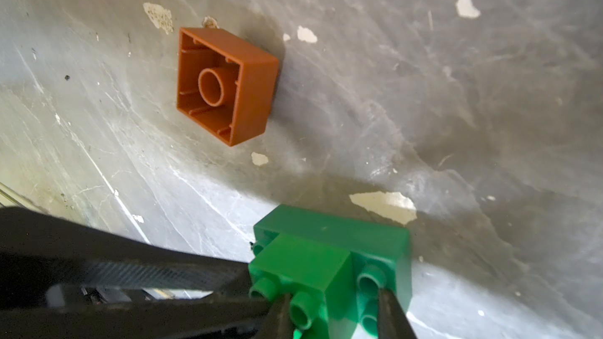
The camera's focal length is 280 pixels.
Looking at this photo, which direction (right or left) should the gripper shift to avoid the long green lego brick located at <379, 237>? Left
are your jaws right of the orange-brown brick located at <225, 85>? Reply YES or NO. YES
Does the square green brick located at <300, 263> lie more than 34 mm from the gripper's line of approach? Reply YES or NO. NO
